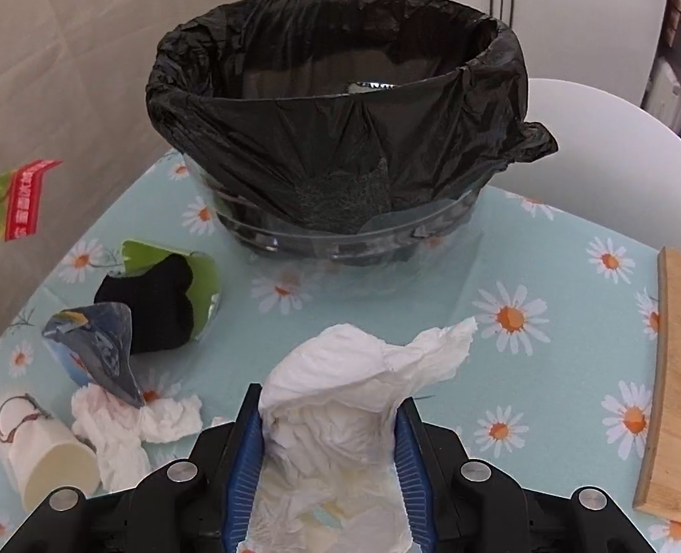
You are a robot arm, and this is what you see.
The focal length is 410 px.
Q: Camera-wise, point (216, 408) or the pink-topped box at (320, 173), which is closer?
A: no pink-topped box in this image
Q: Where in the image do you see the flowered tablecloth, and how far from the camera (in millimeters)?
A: (541, 279), 314 mm
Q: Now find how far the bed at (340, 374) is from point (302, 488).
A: not in the image
